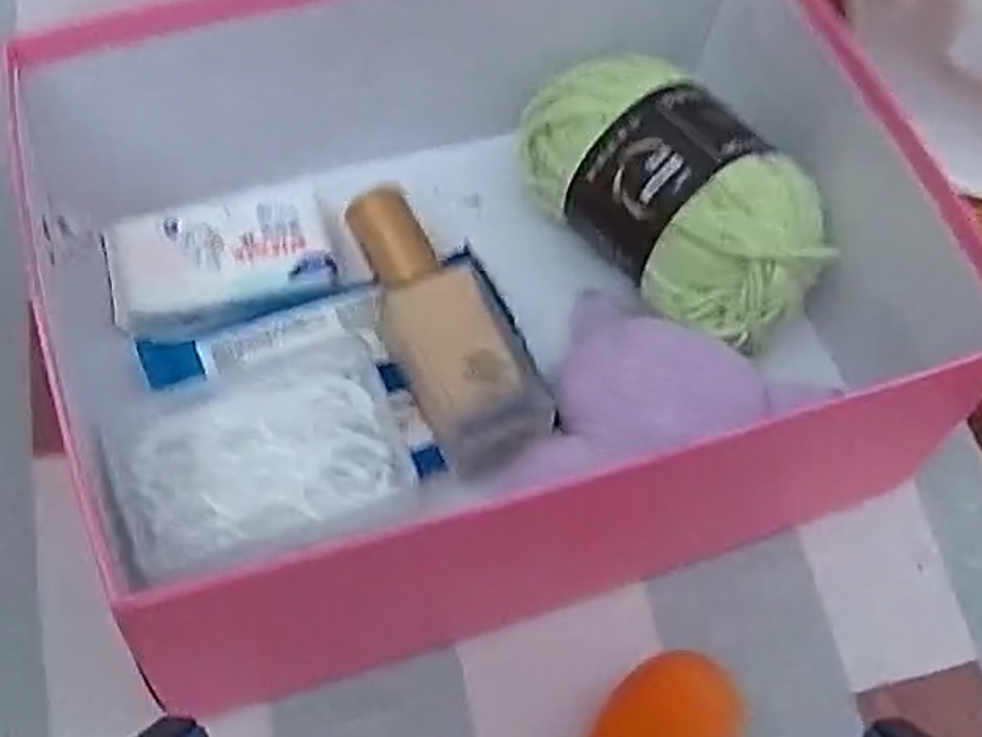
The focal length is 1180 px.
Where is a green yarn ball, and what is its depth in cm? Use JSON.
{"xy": [679, 208], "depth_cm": 39.7}
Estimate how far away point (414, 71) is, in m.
0.43
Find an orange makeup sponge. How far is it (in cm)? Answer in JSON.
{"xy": [658, 720], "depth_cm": 35.2}
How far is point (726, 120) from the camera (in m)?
0.41
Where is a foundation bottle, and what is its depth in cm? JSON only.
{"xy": [443, 350], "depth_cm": 38.3}
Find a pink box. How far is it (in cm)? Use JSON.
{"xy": [561, 562], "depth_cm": 34.9}
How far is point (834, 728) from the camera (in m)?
0.39
